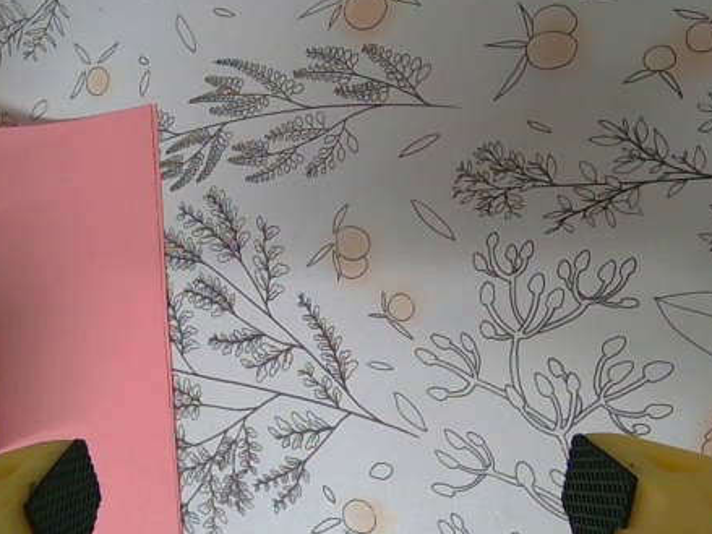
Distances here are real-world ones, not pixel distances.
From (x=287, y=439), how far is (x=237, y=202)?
66 mm

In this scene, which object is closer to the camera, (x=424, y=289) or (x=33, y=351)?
(x=424, y=289)

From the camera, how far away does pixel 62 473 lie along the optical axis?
0.084 m

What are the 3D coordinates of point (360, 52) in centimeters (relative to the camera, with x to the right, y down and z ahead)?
(0.1, -5.5, 16.0)

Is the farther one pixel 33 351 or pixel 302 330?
pixel 33 351

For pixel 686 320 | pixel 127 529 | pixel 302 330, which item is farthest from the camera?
pixel 127 529

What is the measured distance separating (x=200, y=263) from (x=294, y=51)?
0.065 metres

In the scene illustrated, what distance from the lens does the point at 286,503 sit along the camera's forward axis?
173 mm

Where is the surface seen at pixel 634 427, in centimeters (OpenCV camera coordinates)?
(6.0, 3.5, 14.2)

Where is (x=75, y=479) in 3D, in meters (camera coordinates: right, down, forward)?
(-0.039, 0.030, 0.088)

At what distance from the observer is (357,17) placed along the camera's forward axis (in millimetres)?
160

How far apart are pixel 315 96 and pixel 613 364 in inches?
3.81

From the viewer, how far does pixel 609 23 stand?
14.0 centimetres

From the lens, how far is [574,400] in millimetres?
146

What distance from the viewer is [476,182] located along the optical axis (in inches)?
5.96

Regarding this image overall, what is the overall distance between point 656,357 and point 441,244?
2.06 inches

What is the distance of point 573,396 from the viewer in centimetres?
14.6

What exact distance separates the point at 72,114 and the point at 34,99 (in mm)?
18

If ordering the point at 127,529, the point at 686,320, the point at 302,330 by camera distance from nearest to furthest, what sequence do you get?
the point at 686,320
the point at 302,330
the point at 127,529

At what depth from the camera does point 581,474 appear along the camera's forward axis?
0.094 metres

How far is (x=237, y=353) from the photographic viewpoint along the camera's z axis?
0.578ft

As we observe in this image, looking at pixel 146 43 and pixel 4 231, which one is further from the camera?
pixel 4 231

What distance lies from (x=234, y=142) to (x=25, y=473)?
0.114 metres
